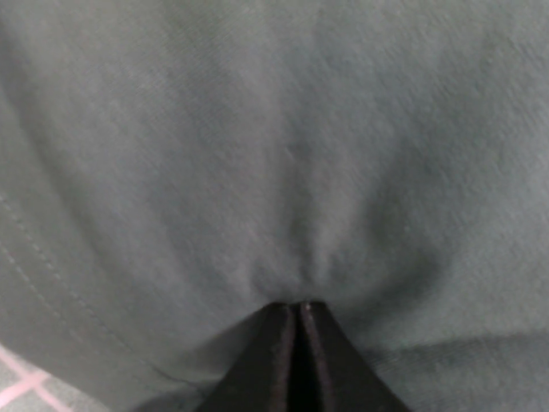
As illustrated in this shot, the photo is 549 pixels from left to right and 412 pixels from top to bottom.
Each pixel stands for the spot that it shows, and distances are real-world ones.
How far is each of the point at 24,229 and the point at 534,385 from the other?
116 mm

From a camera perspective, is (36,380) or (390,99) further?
(36,380)

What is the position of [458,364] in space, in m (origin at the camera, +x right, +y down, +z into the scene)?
(0.041, 0.035, 0.113)

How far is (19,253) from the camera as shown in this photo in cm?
11.6

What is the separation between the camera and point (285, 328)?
0.329ft

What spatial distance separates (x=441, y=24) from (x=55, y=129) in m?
0.079

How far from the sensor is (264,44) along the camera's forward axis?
0.338 ft

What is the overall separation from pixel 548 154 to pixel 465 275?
2.9 cm

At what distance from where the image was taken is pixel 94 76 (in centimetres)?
10.4

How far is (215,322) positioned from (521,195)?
6.8 centimetres

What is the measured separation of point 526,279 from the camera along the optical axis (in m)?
0.106

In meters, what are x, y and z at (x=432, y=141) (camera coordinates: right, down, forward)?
(0.031, -0.013, 0.102)

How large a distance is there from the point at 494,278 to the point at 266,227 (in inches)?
1.91

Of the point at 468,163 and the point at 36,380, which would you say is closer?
the point at 468,163

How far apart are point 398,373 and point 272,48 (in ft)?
0.247

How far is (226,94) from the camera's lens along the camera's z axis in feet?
0.342

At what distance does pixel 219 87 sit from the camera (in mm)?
104

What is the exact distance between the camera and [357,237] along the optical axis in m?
0.108

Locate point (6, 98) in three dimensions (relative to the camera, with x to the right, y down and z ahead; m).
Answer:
(-0.055, -0.022, 0.108)

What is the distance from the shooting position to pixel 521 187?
0.101m
